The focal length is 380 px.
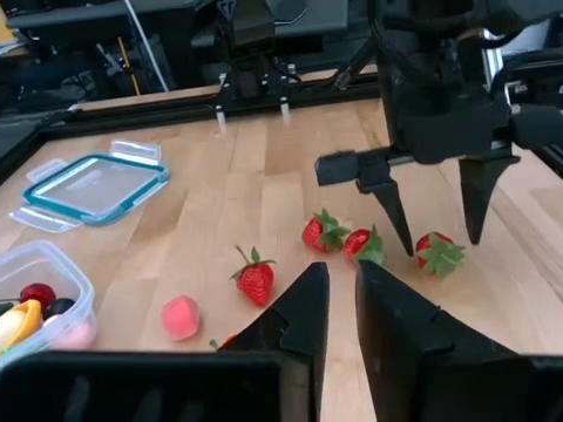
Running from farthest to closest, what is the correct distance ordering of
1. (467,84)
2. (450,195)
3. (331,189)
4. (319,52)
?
(319,52), (331,189), (450,195), (467,84)

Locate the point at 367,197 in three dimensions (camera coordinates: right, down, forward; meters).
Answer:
(0.095, -0.015, 0.412)

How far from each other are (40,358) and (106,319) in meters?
0.327

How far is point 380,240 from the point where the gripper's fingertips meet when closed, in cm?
22.6

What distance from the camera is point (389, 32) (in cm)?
26.7

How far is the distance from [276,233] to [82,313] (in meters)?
0.181

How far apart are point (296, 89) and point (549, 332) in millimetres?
513

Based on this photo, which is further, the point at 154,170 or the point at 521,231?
the point at 154,170

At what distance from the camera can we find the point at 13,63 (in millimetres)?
1718

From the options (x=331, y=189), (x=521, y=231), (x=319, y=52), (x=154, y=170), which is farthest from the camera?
(x=319, y=52)

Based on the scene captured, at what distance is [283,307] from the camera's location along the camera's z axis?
0.247ft

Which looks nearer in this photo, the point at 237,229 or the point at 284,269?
the point at 284,269

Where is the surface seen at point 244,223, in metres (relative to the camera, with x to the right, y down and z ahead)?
(-0.038, 0.013, 0.407)

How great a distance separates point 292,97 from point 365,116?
128 mm

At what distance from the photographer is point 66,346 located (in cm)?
28.7

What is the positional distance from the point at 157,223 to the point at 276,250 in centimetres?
14.8

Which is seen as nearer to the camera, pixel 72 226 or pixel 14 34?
pixel 72 226

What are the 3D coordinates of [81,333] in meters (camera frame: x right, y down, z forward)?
(-0.150, 0.092, 0.293)

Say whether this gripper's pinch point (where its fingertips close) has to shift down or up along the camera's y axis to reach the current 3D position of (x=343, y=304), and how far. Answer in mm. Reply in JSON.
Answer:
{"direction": "down", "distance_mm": 55}

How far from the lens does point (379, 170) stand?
0.291m

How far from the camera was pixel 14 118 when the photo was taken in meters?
3.283

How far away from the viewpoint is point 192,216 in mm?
433

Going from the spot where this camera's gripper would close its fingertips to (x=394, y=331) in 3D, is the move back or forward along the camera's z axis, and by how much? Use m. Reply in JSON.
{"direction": "back", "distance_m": 0.039}

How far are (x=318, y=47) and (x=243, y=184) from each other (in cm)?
53.3

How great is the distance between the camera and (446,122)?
241mm

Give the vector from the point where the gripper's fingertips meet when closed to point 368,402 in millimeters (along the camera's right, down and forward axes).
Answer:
(39, 102, 129)

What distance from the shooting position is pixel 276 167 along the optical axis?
49.5cm
